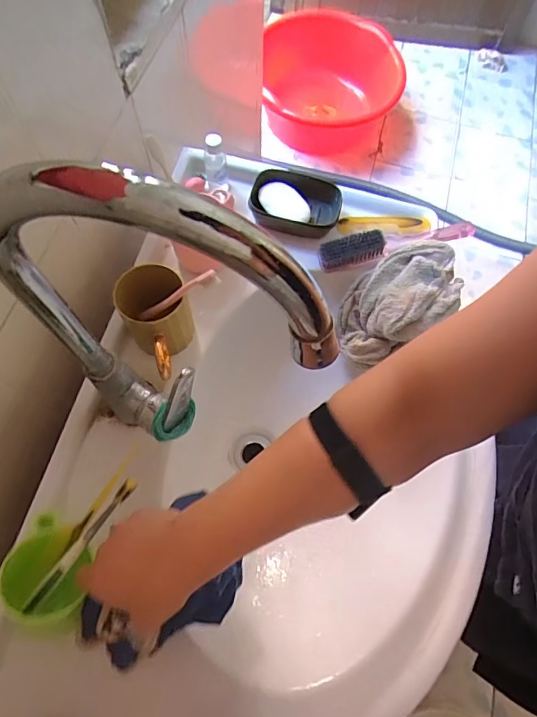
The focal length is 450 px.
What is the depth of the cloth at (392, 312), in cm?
62.9
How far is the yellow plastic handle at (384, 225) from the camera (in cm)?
68.5
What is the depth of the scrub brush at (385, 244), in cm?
65.1
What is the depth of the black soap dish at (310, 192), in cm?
66.4
